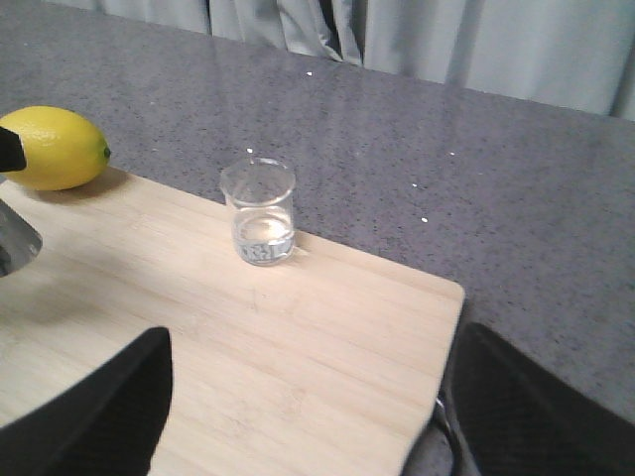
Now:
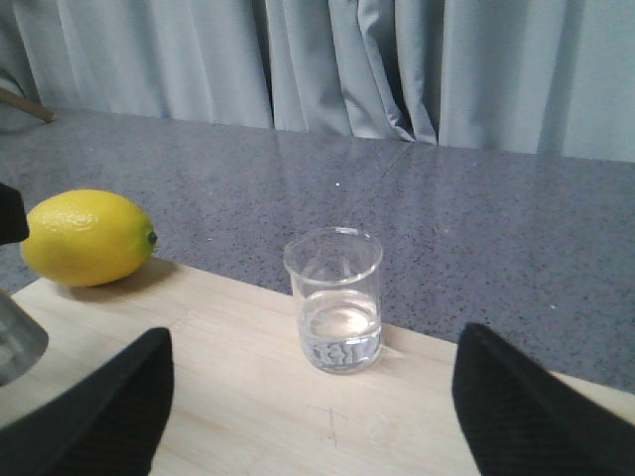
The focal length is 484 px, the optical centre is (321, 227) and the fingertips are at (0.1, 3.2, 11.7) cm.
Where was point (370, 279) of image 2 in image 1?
[286, 200]
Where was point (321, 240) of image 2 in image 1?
[249, 167]
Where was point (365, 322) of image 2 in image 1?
[282, 229]
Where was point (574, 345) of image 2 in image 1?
[432, 248]
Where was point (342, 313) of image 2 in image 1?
[265, 223]
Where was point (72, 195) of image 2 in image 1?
[33, 112]
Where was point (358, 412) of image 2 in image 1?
[273, 291]
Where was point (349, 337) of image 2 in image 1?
[269, 240]
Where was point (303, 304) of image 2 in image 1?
[234, 215]
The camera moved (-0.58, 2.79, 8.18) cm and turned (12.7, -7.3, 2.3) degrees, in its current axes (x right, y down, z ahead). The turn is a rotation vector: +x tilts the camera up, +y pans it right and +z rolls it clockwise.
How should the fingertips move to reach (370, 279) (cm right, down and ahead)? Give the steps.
In image 1: (286, 200)
Lens distortion: small
Without the rotation = (286, 200) rotated by (-12.7, 7.3, -2.3) degrees = (349, 308)
Shift in y = 308 - 279 = 29 px
Pixels from centre = 308 - 227 = 81 px
Depth = (focal length * move down - pixels from centre * move ahead) / shift = (484 * 2.79 - 81 * 8.18) / 29 = (1350.36 - 662.58) / 29 = 687.78 / 29 = 23.7 cm
Right of the camera = (x - centre x) * depth / focal length = (370 - 321) * 23.7 / 484 = 2.4 cm
Down from the camera = (y - centre y) * depth / focal length = (279 - 227) * 23.7 / 484 = 2.5 cm
From the fingertips = (right, down, depth) - fingertips = (2.4, 2.5, 23.7) - (0.1, 3.2, 11.7) = (2.3, -0.7, 12.0) cm
Would closing now pinch that exact spot? no
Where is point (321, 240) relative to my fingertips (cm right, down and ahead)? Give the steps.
In image 1: (249, 167)
Lens distortion: small
Without the rotation = (249, 167) rotated by (-12.7, 7.3, -2.3) degrees = (311, 277)
Shift in y = 277 - 240 = 37 px
Pixels from centre = 277 - 227 = 50 px
Depth = (focal length * move down - pixels from centre * move ahead) / shift = (484 * 2.79 - 50 * 8.18) / 37 = (1350.36 - 409) / 37 = 941.36 / 37 = 25.4 cm
Right of the camera = (x - centre x) * depth / focal length = (321 - 321) * 25.4 / 484 = 0.0 cm
Down from the camera = (y - centre y) * depth / focal length = (240 - 227) * 25.4 / 484 = 0.7 cm
From the fingertips = (right, down, depth) - fingertips = (0.0, 0.7, 25.4) - (0.1, 3.2, 11.7) = (-0.1, -2.5, 13.7) cm
Would closing now pinch that exact spot? no
